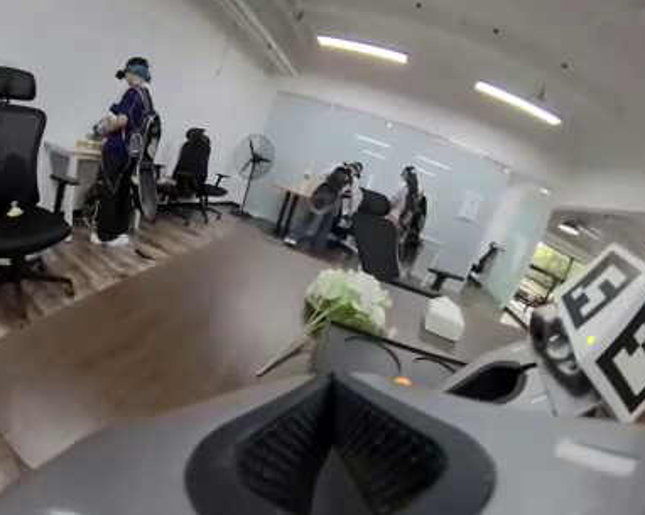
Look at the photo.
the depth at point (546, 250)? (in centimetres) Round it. Approximately 371 centimetres
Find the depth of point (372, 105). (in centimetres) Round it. Approximately 362 centimetres
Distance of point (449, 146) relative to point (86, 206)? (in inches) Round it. Approximately 184 inches
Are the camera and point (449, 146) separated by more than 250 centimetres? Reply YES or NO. YES
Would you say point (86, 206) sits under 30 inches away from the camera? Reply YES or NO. NO
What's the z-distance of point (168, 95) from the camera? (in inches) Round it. Approximately 92 inches
